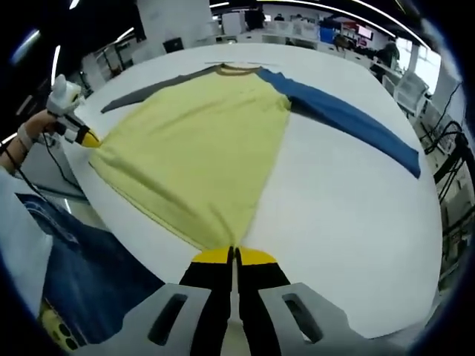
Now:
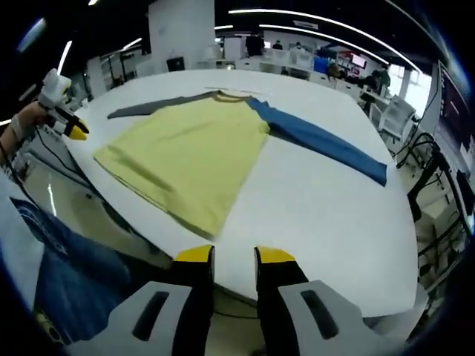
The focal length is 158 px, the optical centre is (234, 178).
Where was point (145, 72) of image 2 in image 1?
[143, 58]
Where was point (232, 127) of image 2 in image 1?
[243, 104]
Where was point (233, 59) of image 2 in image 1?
[233, 34]
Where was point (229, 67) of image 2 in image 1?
[230, 42]
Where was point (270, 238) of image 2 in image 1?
[304, 260]
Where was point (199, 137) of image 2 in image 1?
[203, 121]
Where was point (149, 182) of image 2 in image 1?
[145, 188]
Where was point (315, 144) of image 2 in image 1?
[344, 123]
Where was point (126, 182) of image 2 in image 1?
[120, 189]
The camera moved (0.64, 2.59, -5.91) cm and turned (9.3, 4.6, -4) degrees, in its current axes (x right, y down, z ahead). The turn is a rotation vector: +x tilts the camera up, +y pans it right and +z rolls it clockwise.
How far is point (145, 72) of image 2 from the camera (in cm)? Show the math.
In image 1: (143, 58)
Lens distortion: too large to triangulate
Depth: about 172.0 cm
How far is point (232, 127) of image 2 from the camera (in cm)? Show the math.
In image 1: (243, 104)
Lens distortion: too large to triangulate
Depth: about 32.7 cm
